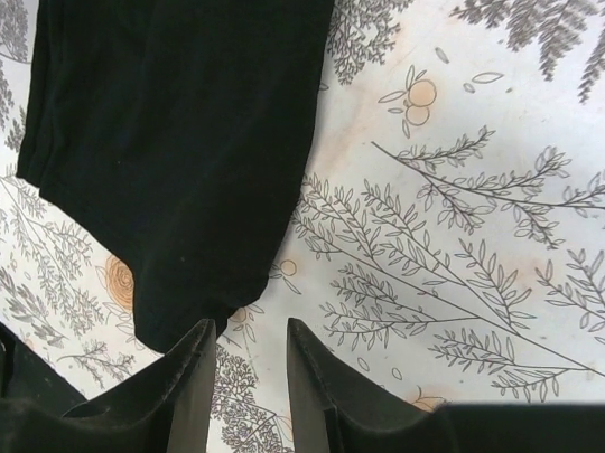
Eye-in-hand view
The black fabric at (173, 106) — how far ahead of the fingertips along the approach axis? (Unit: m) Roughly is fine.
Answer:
About 0.12 m.
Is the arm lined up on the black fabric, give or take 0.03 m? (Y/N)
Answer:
N.
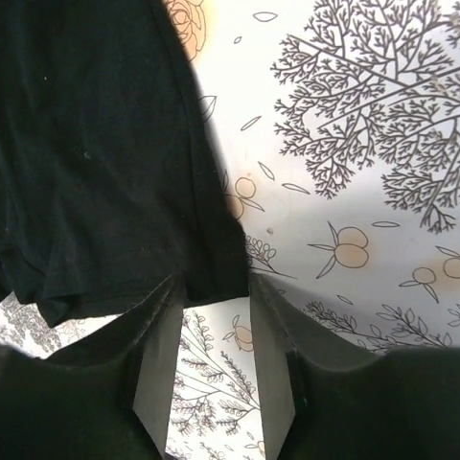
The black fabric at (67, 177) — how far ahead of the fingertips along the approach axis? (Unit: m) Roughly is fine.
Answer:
About 0.06 m.
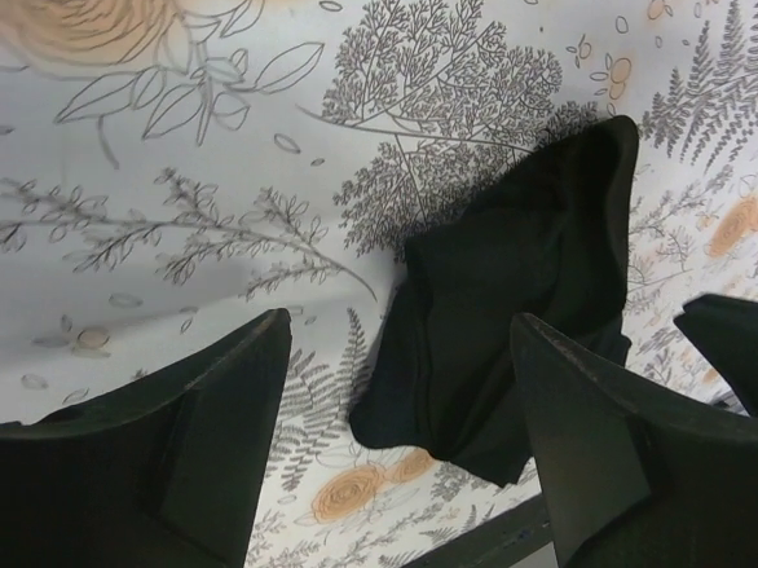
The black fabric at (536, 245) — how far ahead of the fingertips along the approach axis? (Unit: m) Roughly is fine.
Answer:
About 0.03 m.
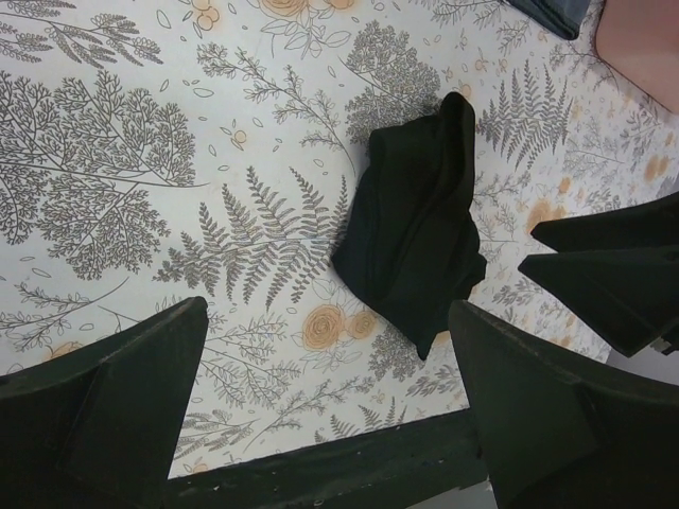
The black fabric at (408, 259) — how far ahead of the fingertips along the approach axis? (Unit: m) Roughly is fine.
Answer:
About 0.13 m.
